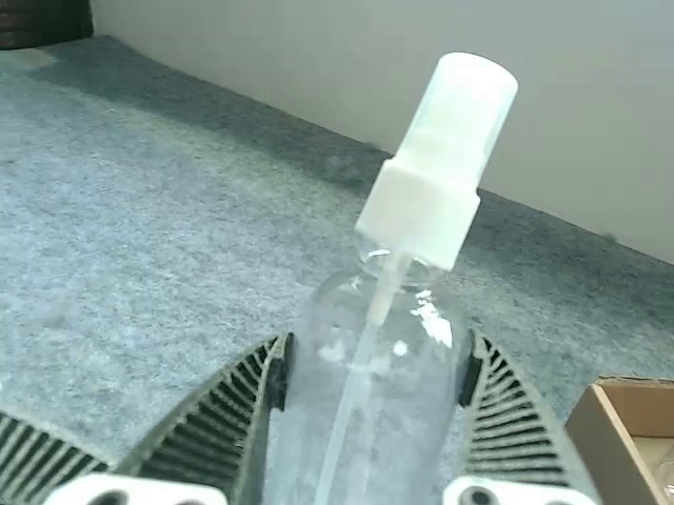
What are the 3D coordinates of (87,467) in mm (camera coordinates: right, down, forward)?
(-60, 49, 109)

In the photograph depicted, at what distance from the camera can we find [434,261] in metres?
0.10

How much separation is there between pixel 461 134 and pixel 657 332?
1.023 ft

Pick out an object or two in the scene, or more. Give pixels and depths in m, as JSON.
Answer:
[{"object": "thin tube", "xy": [364, 362], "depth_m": 0.103}]

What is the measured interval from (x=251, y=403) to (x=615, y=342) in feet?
0.97

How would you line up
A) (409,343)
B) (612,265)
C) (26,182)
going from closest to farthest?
(409,343), (26,182), (612,265)

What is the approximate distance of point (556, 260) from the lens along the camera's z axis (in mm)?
383

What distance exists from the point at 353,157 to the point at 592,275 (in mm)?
242

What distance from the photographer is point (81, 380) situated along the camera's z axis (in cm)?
23.4

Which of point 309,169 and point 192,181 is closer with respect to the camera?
point 192,181

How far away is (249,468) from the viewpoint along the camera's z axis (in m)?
0.08

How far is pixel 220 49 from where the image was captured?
554mm

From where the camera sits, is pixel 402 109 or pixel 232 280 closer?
pixel 232 280

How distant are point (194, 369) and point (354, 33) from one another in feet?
1.18

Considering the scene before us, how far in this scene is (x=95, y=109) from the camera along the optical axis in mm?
477

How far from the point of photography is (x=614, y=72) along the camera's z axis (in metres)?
0.37

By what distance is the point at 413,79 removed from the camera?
1.484ft

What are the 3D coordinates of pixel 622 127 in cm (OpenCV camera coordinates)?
(21.8, -10.0, 38.1)
